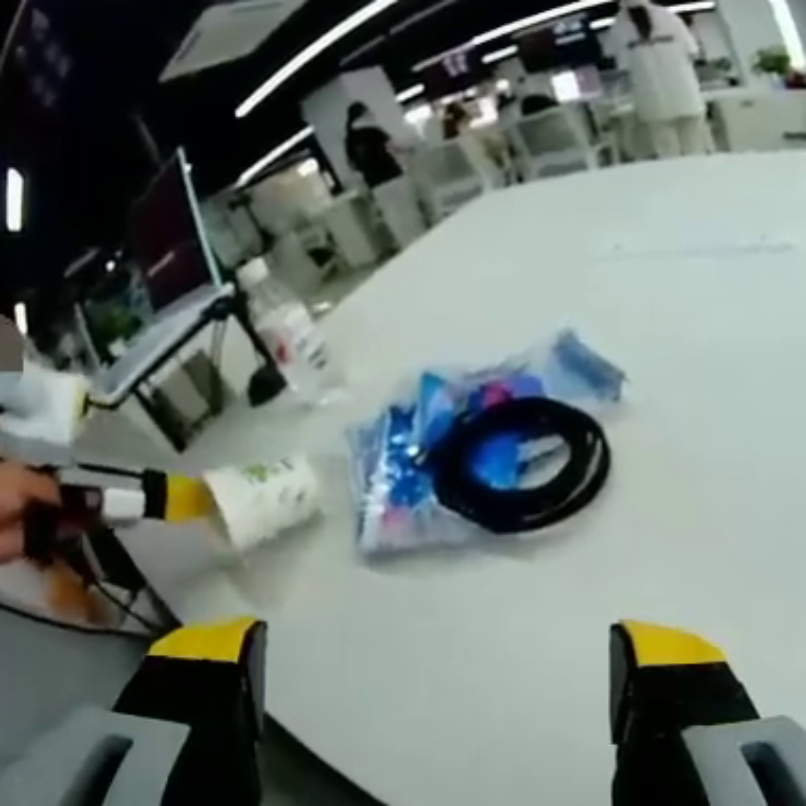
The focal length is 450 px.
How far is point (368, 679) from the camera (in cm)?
21.4
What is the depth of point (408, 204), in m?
3.270
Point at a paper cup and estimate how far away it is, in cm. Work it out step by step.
Pixel: (266, 499)
Endpoints: (255, 465), (280, 531)
Size in the image = sqrt((280 - 255)^2 + (531 - 465)^2) = 71 px
Actual size: about 5.2 cm
Depth = focal length * actual size / size in the image = 450 * 5.2 / 71 = 33.0 cm
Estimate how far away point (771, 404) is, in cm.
23.3
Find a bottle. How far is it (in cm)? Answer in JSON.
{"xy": [285, 323], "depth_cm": 44.4}
